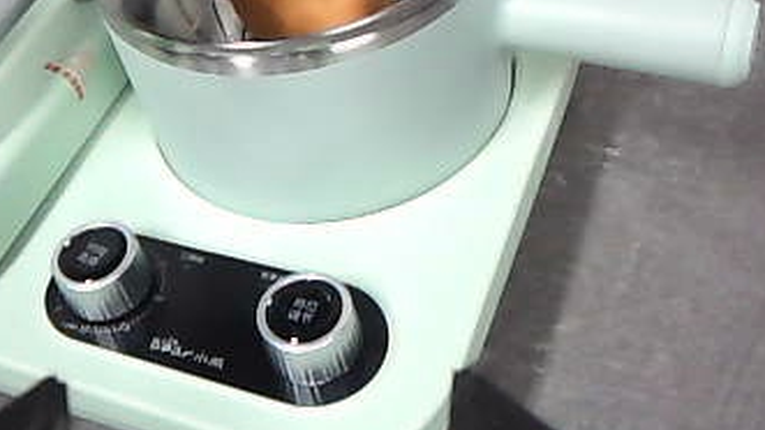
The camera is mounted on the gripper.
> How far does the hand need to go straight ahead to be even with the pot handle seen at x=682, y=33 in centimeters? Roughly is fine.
23
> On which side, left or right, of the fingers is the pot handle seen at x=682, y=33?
right
